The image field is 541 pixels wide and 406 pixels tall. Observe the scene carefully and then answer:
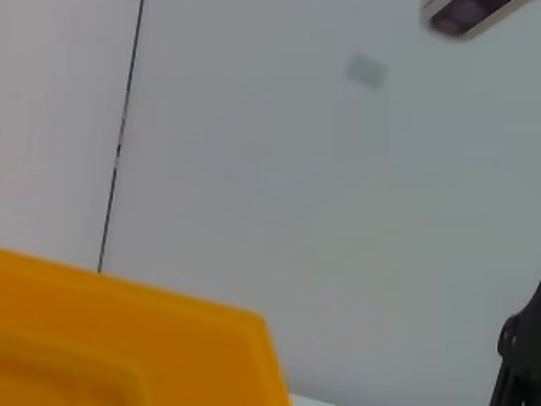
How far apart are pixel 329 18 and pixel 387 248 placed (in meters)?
0.187

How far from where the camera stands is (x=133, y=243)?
35.49 inches

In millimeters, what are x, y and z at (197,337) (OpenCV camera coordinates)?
(-37, 68, 532)

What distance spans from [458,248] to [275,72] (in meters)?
0.203

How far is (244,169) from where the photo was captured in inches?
34.25

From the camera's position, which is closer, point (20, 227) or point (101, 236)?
point (20, 227)

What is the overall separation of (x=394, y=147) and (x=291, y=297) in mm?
147

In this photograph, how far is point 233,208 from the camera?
2.865 feet

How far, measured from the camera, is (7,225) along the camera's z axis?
751 mm

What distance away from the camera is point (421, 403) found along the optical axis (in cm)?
83.3

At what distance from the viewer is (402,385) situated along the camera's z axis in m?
0.836

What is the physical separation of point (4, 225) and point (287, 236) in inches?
9.09

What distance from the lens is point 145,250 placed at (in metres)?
0.898

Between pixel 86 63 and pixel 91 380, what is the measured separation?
44.8 centimetres

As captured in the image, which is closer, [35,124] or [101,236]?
[35,124]

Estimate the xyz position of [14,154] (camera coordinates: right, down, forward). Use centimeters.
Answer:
(-17.9, -3.4, 74.4)

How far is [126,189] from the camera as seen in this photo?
90.1 cm

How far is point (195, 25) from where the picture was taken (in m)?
0.878

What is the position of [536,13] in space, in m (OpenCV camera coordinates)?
(0.197, -0.140, 0.794)

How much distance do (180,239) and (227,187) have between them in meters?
0.061

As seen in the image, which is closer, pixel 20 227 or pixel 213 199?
pixel 20 227
